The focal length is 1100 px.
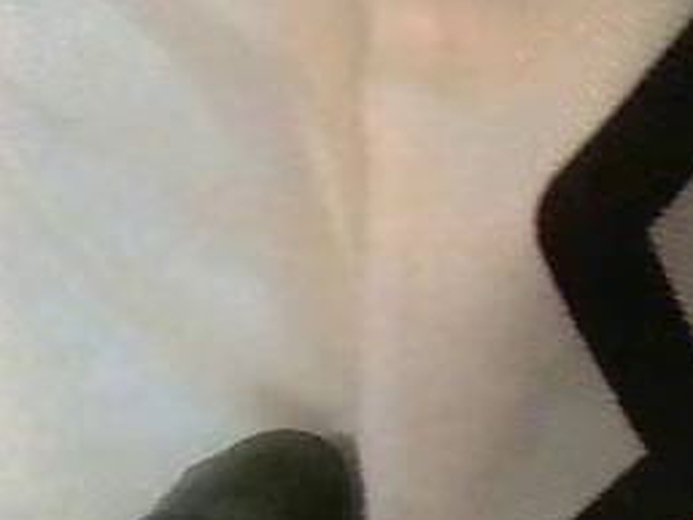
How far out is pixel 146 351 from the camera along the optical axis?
9.8cm

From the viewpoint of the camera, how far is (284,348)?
0.10 m

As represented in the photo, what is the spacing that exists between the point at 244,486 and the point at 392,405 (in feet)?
0.05

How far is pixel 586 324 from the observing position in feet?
0.22

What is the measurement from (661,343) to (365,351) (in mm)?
23

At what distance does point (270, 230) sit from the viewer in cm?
9.2

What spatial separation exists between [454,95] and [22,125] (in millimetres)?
39

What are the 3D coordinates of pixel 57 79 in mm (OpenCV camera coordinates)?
(-22, -14, 93)

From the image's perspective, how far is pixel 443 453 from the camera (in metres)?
0.07

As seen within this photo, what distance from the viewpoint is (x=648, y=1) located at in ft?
0.21

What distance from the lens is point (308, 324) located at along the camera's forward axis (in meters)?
0.09

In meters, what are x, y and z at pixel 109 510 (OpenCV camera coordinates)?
(-0.021, 0.023, 0.101)

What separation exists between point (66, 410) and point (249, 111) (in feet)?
0.10

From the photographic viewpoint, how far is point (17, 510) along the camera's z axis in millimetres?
102

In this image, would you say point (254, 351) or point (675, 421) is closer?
point (675, 421)

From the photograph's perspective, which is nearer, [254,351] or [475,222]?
[475,222]

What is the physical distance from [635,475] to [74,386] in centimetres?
5.2

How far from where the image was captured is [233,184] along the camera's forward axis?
0.301ft

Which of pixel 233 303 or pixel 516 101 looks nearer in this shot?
pixel 516 101

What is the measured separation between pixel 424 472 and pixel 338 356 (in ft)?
0.06

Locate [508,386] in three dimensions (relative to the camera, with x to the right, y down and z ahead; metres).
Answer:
(0.010, 0.008, 0.071)
